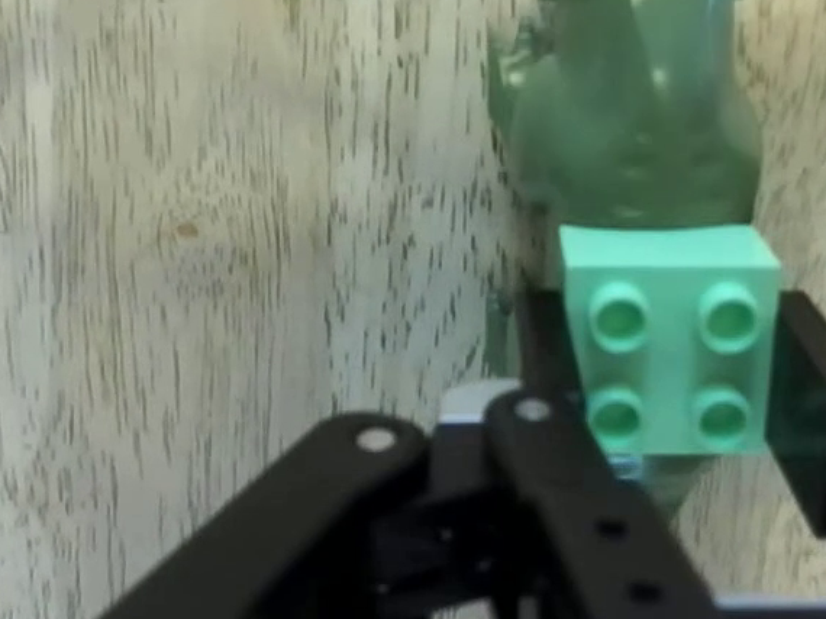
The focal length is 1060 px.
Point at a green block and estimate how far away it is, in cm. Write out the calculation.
Location: (671, 287)
Opposite edges: (670, 230), (671, 454)
Span in the image = sqrt((671 - 670)^2 + (454 - 230)^2) = 224 px
True span: about 3.5 cm
Distance = focal length * true span / span in the image = 1060 * 3.5 / 224 = 16.6 cm
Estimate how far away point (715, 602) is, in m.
0.089
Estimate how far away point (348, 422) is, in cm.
12.1
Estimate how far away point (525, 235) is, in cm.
22.9
